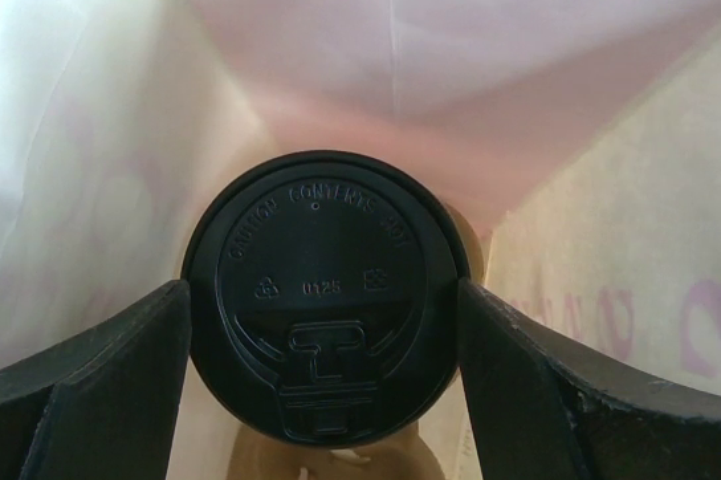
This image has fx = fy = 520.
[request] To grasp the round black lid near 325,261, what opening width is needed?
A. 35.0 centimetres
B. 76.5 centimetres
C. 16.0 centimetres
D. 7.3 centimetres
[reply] D. 7.3 centimetres
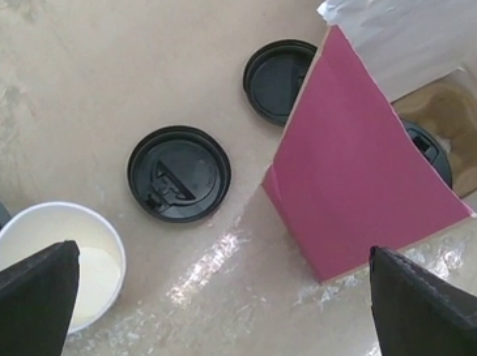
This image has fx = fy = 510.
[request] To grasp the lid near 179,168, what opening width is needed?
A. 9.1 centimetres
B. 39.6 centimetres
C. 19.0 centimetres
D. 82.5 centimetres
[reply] A. 9.1 centimetres
